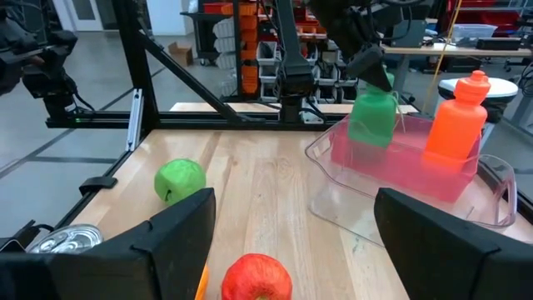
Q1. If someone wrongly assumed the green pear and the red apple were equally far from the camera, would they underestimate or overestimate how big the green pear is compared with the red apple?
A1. underestimate

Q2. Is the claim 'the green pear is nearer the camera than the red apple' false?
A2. yes

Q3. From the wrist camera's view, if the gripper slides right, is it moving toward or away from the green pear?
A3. away from

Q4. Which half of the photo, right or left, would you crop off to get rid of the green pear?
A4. left

